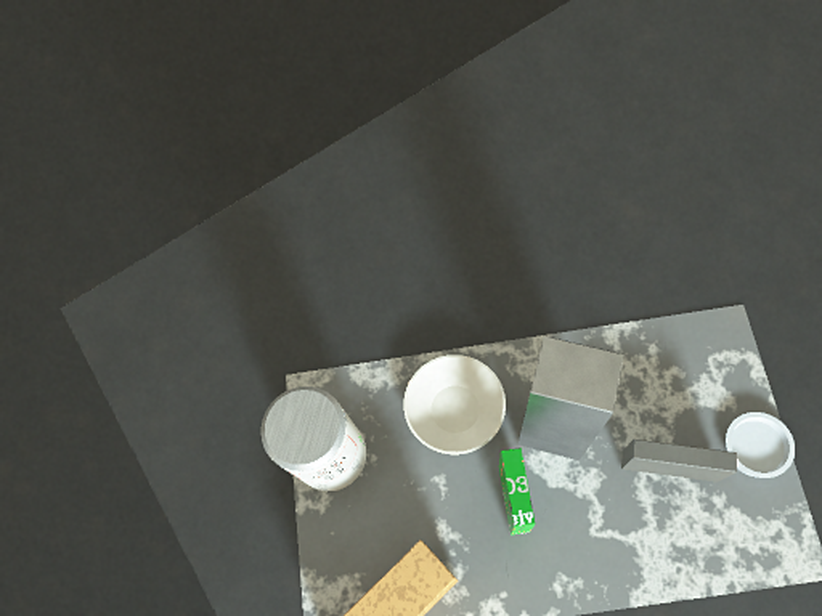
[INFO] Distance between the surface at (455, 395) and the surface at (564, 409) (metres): 0.186 m
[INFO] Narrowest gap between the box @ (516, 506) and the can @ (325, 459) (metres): 0.119 m
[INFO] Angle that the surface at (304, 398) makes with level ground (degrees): 3°
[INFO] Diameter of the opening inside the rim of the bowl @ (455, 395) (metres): 0.087 m
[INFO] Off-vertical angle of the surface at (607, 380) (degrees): 90°
